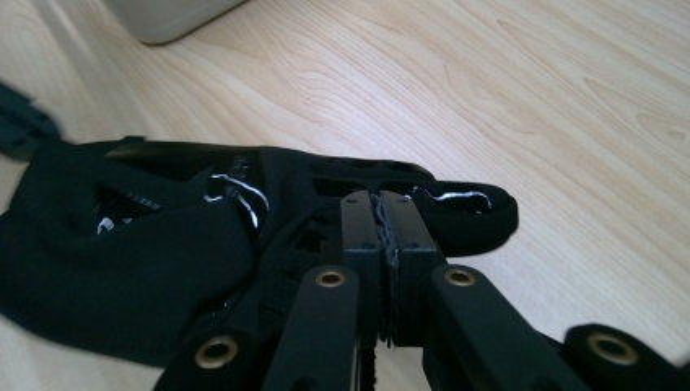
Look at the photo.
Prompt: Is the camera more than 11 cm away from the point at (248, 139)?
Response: yes

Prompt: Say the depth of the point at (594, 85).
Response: 23.6 cm

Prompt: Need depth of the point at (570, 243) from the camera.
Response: 19.2 cm

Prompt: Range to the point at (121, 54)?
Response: 27.3 cm

